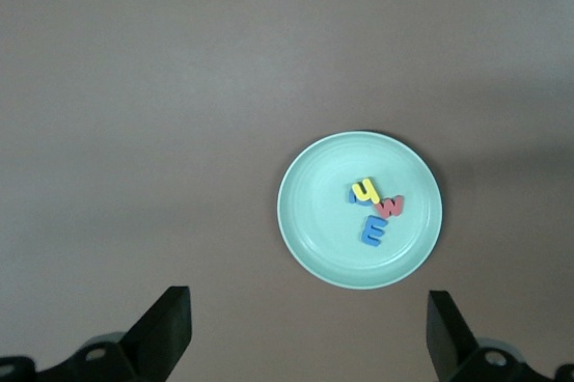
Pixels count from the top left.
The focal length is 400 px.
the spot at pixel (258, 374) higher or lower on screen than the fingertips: lower
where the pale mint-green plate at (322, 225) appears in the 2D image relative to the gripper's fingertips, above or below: above
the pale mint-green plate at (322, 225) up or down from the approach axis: down
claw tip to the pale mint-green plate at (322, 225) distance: 35.5 cm
